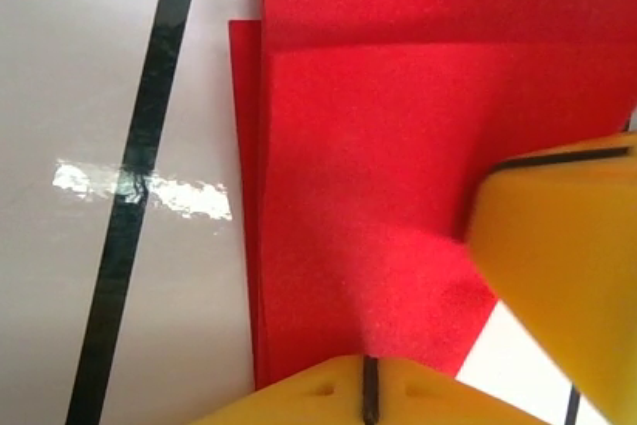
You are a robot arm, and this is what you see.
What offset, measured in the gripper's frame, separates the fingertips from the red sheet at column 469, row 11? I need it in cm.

To get to the red sheet at column 469, row 11: 1.6 cm to the right, 5.0 cm up and 3.3 cm forward.

